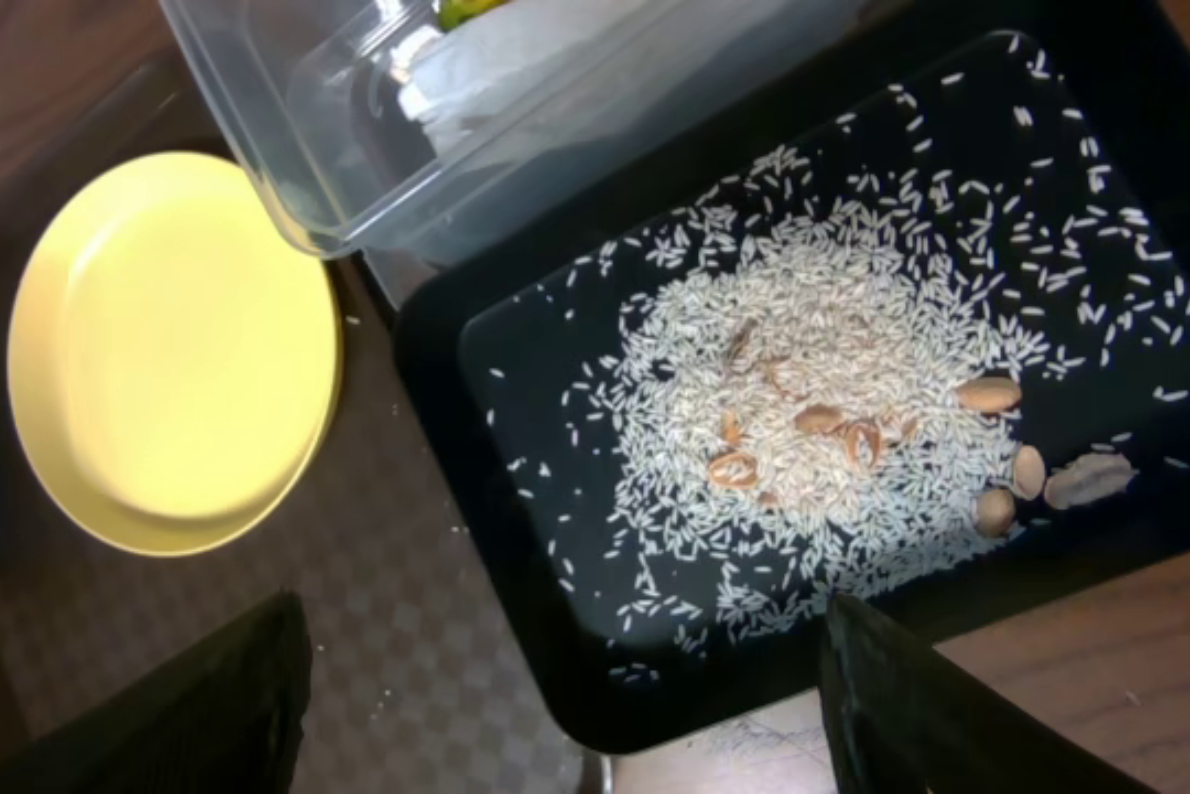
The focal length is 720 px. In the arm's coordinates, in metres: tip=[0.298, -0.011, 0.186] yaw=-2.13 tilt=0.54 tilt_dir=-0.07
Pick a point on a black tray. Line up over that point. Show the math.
Black tray: at (1171, 142)
Going straight down, the gripper lands at: (690, 505)
Gap right in the picture ≈ 0.154 m
Gap up in the picture ≈ 0.123 m
Picture right, in the arm's axes = (cos(yaw), sin(yaw)) = (cos(-2.13), sin(-2.13)) = (-0.531, -0.848)
Picture up, in the arm's axes = (-sin(yaw), cos(yaw)) = (0.848, -0.531)
Move = gap right × picture right + gap up × picture up = 0.154 × (-0.531, -0.848) + 0.123 × (0.848, -0.531) = (0.023, -0.196) m
Target = tip + move = (0.298, -0.011) + (0.023, -0.196) = (0.321, -0.207) m
Length of the move = √(0.023² + (-0.196)²) = 0.197 m
Lined up before moving (within 0.02 m)? 0.197 ≥ 0.02, so no
